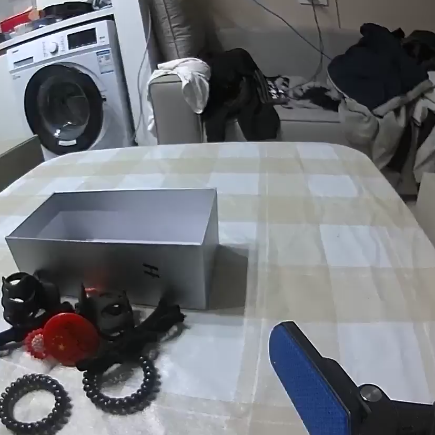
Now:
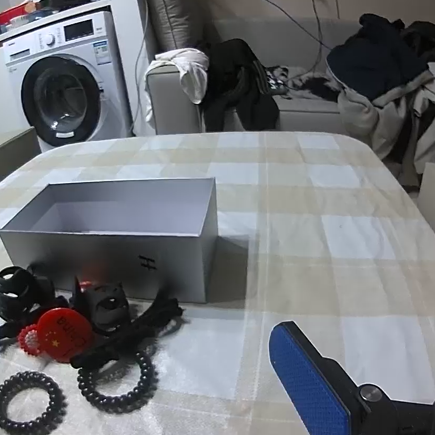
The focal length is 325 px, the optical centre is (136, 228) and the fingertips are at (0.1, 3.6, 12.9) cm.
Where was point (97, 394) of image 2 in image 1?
[101, 396]
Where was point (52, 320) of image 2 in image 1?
[59, 325]
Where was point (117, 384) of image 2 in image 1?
[120, 387]
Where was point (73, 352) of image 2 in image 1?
[78, 356]
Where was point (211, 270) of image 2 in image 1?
[212, 278]
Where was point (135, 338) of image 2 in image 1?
[138, 343]
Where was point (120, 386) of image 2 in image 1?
[123, 389]
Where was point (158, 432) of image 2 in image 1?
[160, 432]
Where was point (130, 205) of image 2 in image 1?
[133, 214]
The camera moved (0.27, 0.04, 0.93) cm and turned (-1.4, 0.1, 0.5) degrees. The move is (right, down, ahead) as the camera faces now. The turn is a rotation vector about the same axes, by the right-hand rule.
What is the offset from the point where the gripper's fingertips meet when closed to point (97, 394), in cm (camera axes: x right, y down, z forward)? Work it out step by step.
Same point in image 1: (101, 396)
Lens distortion: too large to triangulate
Depth by eye: about 18.8 cm
Right of the camera: about -2.5 cm
Down from the camera: about 10.7 cm
Offset = (right, down, depth) - fingertips = (-2.5, 10.7, 18.8) - (0.1, 3.6, 12.9) = (-2.6, 7.1, 5.9) cm
Between the fingers? no
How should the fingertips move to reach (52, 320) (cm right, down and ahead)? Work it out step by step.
Same point in image 1: (59, 325)
Lens distortion: small
Corrected for the turn = (59, 325) rotated by (1.4, -0.1, -0.5) degrees = (60, 317)
Shift in x = 60 - 52 = 8 px, too small to triangulate
Depth by eye: about 21.8 cm
Right of the camera: about -5.9 cm
Down from the camera: about 6.5 cm
Offset = (right, down, depth) - fingertips = (-5.9, 6.5, 21.8) - (0.1, 3.6, 12.9) = (-6.0, 2.9, 8.9) cm
Between the fingers? no
